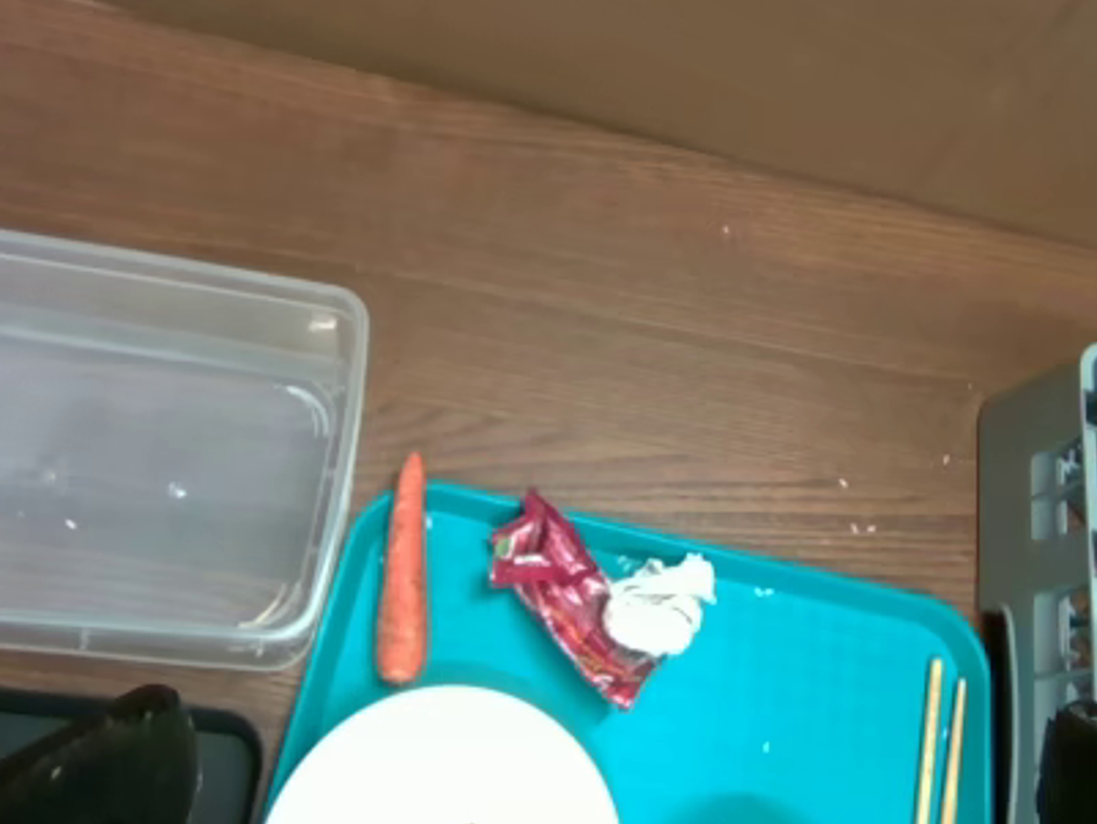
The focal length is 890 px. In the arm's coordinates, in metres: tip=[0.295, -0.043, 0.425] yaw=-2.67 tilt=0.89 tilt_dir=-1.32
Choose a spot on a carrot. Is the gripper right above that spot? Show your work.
Carrot: at (403, 620)
Where the gripper would land: (406, 788)
Gap right in the image ≈ -0.011 m
Gap up in the image ≈ 0.084 m
Image right, in the arm's axes = (cos(yaw), sin(yaw)) = (cos(-2.67), sin(-2.67)) = (-0.891, -0.454)
Image up, in the arm's axes = (-sin(yaw), cos(yaw)) = (0.454, -0.891)
Move = gap right × image right + gap up × image up = -0.011 × (-0.891, -0.454) + 0.084 × (0.454, -0.891) = (0.048, -0.070) m
New position = tip + move = (0.295, -0.043) + (0.048, -0.070) = (0.343, -0.113) m
Length of the move = √(0.048² + (-0.070)²) = 0.085 m
Lined up (within 0.02 m)? 0.085 ≥ 0.02, so no
